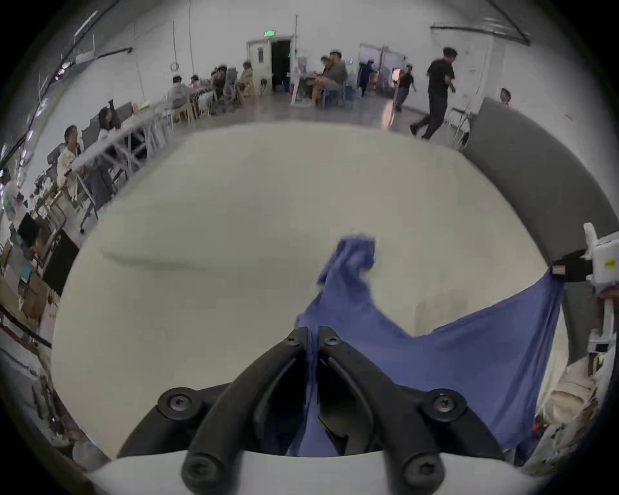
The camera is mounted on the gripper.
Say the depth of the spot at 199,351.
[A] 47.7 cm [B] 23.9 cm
B
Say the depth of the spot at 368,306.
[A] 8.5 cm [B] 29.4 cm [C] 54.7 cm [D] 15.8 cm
B
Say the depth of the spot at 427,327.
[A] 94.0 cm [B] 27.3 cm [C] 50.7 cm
B
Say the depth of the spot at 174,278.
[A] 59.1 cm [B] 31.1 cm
B
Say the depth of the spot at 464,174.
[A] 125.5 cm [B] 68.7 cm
B
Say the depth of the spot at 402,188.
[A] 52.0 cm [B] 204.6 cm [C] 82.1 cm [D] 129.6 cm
A
